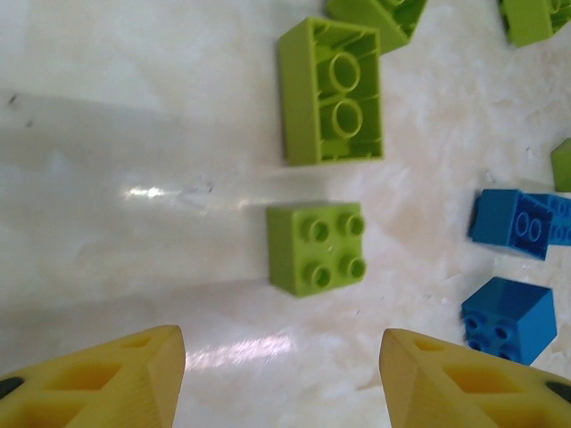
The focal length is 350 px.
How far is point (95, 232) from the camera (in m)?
0.106
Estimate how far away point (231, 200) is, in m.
0.128
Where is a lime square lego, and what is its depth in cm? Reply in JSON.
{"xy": [562, 153], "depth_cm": 24.6}
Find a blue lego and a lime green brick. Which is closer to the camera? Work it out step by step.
Blue lego: at (510, 325), depth ≈ 18.5 cm
Lime green brick: at (314, 238), depth ≈ 12.3 cm
Depths: 12.3 < 18.5
Answer: lime green brick
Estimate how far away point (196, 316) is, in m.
0.125
